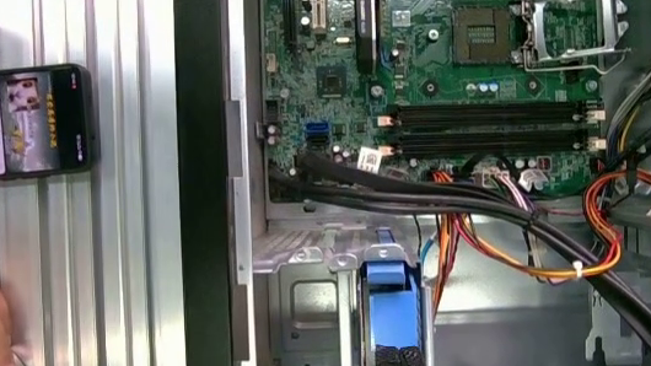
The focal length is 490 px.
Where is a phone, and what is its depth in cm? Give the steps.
Position in the image: (32, 119)
Edges: (30, 66), (39, 175)
Apparent span = √((39 − 30)² + (175 − 66)²) = 109 px
Real span ≈ 8.0 cm
Distance from the camera = focal length × real span ÷ apparent span = 490 × 8.0 ÷ 109 = 36.0 cm
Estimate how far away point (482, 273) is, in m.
0.371
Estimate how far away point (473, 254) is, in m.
0.372
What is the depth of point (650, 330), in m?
0.256
